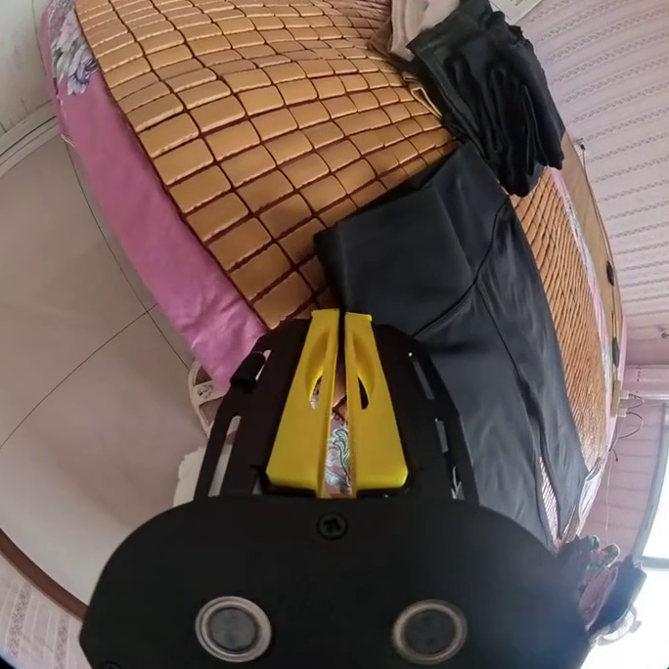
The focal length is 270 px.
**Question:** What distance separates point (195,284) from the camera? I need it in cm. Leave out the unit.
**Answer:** 17.0

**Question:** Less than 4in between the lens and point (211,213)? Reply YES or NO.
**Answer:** NO

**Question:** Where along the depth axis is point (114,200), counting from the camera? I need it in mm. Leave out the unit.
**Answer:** 152

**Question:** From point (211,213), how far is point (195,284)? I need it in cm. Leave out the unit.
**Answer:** 4.9

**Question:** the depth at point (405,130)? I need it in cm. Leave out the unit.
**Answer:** 25.5

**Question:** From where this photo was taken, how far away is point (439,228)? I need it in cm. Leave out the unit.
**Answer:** 24.3

